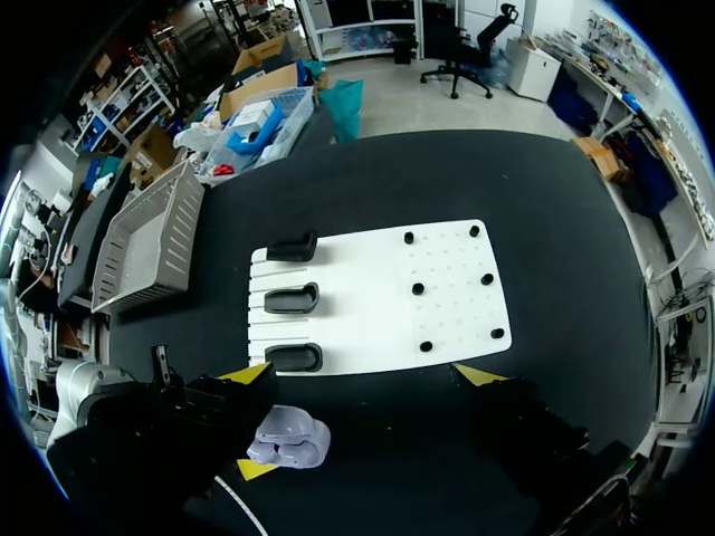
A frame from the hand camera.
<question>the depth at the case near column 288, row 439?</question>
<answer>3.9 in</answer>
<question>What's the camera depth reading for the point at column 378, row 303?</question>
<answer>9.8 in</answer>
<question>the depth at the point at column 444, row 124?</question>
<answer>53.2 in</answer>
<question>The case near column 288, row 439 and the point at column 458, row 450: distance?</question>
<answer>8.0 in</answer>
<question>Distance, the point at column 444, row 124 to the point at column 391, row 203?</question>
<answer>61.9 in</answer>
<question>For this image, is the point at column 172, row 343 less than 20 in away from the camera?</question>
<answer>yep</answer>
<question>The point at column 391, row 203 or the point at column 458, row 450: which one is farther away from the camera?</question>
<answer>the point at column 391, row 203</answer>
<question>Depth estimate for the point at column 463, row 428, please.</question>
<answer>8.0 in</answer>
